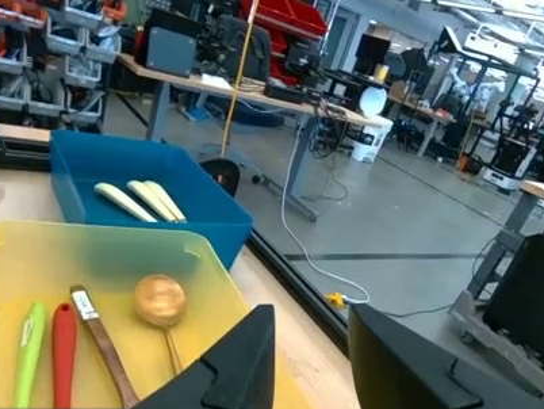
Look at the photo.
how far ahead along the gripper direction is the yellow tray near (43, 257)
In millimetres, please.
247 millimeters along the approach axis.
Please report the distance between the fingertips and the wooden spoon near (159, 295). In millimetres, please.
It measures 306 millimeters.
How much more must the gripper move forward for its fingers to be level with the red utensil? In millimetres, please.
214 millimeters more.
